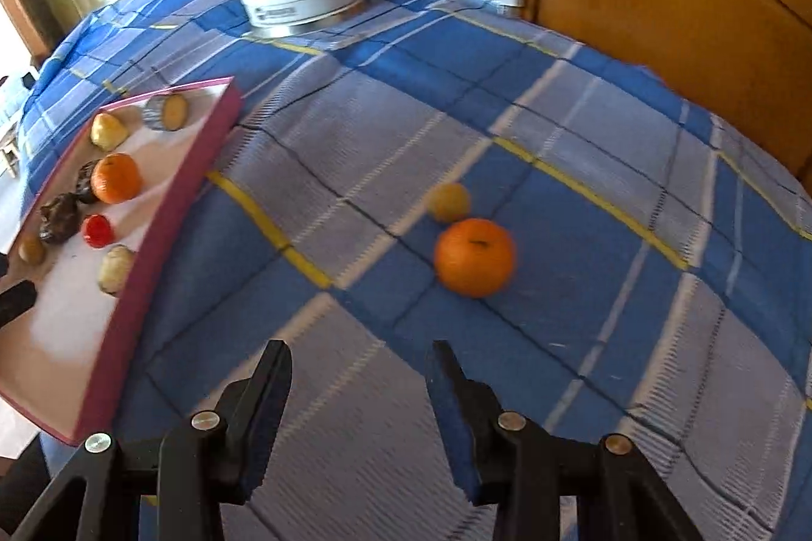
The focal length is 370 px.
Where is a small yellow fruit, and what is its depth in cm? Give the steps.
Location: (450, 202)
Endpoints: (426, 203), (471, 203)
Size in the image = 471 - 426 = 45 px
True size ~ 2.6 cm
Distance = focal length * true size / size in the image = 370 * 2.6 / 45 = 21.4 cm
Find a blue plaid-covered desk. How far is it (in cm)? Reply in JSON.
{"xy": [607, 165], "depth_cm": 22.3}
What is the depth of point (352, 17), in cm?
37.9
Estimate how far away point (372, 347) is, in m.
0.185
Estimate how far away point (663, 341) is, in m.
0.157
